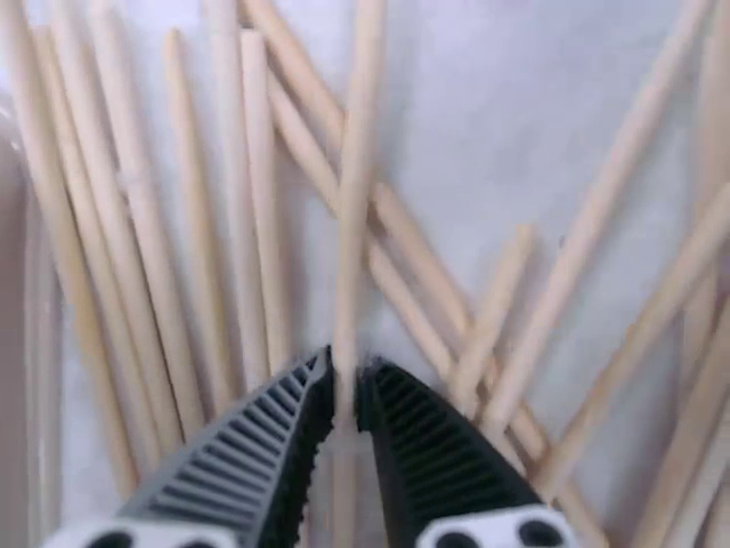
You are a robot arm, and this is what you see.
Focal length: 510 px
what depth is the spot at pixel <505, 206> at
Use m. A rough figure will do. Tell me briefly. Close to 0.11 meters.
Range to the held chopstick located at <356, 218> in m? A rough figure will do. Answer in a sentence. The depth is 0.11 meters.
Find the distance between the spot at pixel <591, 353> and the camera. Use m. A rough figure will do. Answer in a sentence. It's roughly 0.12 meters from the lens.
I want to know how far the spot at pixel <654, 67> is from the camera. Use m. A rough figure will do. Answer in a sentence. It's about 0.10 meters away.
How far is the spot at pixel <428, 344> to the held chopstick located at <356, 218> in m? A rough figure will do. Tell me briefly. roughly 0.03 meters
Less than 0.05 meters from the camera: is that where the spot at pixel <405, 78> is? Nope.
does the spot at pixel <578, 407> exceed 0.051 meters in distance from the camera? Yep.
